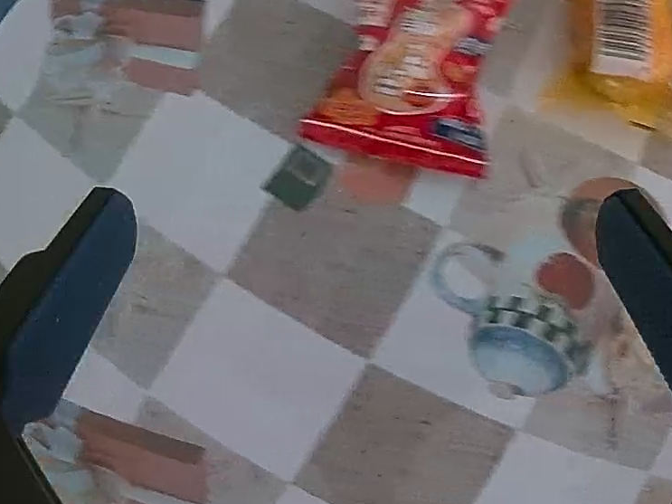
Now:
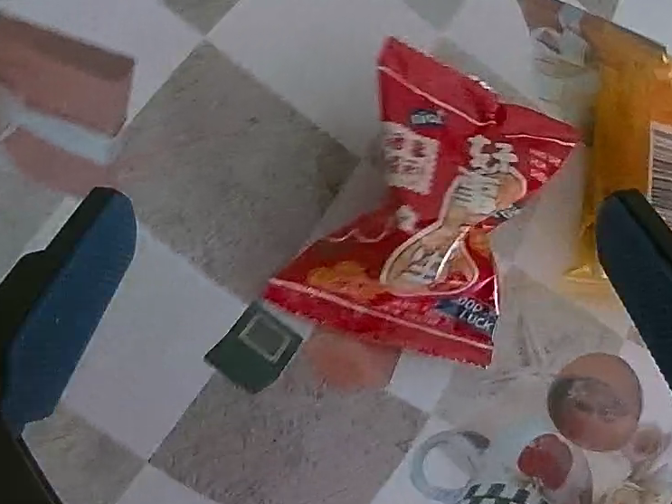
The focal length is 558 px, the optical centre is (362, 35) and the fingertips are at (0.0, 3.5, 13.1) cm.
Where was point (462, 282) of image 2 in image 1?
[430, 95]
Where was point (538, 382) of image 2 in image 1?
[547, 202]
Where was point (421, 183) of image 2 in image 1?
[377, 20]
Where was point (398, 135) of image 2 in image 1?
out of view
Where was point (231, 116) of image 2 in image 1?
[274, 22]
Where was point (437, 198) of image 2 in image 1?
[389, 28]
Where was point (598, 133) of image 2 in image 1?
out of view
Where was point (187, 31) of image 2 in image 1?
out of view
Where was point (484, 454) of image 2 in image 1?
[499, 266]
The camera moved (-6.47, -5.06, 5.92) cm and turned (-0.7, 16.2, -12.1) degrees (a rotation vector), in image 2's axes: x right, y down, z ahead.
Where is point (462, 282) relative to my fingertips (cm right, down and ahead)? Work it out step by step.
Match in image 1: (430, 95)
Lens distortion: significant, but it mostly cancels in the depth
Without the rotation = (430, 95) rotated by (0.7, -16.2, 12.1) degrees = (259, 85)
Shift in x = 259 − 462 = -203 px
Pixels from centre = 259 − 362 = -103 px
Depth = (focal length × move right − pixels from centre × move ahead) ÷ shift = (558 × (-6.47) − (-103) × 5.92) ÷ (-203) = (-3610.26 − (-609.76)) ÷ (-203) = -3000.5 ÷ (-203) = 14.8 cm
Right of the camera ≈ 2.9 cm
Down from the camera ≈ 7.1 cm
Offset = (right, down, depth) − fingertips = (2.9, 7.1, 14.8) − (0.0, 3.5, 13.1) = (2.9, 3.6, 1.7) cm
Would closing now pinch that exact spot? no
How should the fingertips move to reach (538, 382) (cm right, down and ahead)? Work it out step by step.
Match in image 1: (547, 202)
Lens distortion: too large to triangulate
Depth ≈ 16.4 cm
Right of the camera ≈ 6.3 cm
Down from the camera ≈ 12.4 cm
Offset = (right, down, depth) − fingertips = (6.3, 12.4, 16.4) − (0.0, 3.5, 13.1) = (6.3, 8.9, 3.3) cm
Would closing now pinch that exact spot? no
